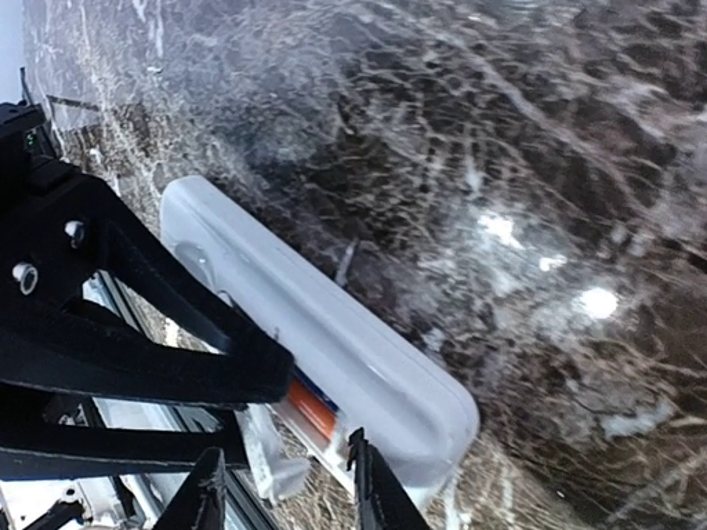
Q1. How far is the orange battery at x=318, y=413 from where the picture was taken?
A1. The camera is 10.5 centimeters from the orange battery at x=318, y=413.

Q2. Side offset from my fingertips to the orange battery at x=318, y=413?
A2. 0.7 centimeters to the right or so.

